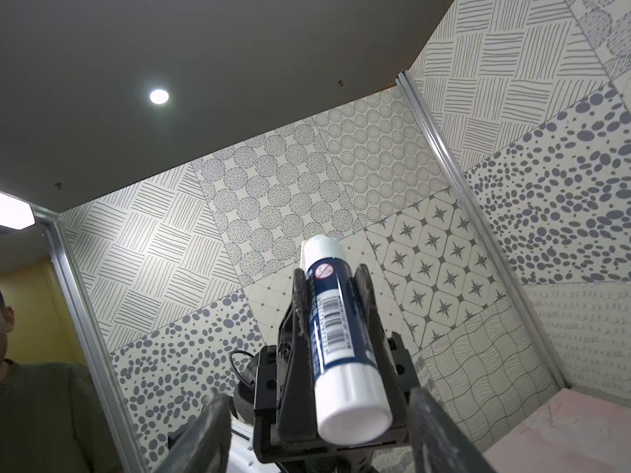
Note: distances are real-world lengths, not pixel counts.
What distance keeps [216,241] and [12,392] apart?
56.7cm

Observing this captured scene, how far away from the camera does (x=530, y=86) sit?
0.600 meters

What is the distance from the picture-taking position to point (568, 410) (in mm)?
695

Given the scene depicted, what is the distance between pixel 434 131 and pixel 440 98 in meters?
0.086

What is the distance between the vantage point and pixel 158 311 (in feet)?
2.252

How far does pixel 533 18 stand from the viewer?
0.547 metres

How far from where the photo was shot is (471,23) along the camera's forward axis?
65.7cm

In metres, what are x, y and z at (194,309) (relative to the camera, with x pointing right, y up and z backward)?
(-0.290, -0.163, -0.699)

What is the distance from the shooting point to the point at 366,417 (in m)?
0.093

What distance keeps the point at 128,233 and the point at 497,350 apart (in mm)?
1006

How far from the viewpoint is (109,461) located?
0.695m

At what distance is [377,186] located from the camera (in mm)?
831

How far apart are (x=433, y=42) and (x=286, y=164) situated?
48.5cm

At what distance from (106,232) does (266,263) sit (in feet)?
1.257

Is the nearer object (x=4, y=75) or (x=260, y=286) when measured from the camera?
(x=260, y=286)

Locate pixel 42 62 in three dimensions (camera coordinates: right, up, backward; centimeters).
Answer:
(-131.8, 78.0, -141.9)

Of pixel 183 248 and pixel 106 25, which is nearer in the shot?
pixel 183 248

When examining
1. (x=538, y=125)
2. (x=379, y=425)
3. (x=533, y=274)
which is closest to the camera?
(x=379, y=425)

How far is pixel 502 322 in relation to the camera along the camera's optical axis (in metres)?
0.827

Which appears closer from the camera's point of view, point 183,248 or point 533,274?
point 183,248

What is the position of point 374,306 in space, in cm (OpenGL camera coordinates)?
(2.6, -2.9, -12.8)

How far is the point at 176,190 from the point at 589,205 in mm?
913

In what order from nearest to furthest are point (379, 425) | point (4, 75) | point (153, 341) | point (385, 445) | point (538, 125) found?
point (379, 425) < point (385, 445) < point (538, 125) < point (153, 341) < point (4, 75)
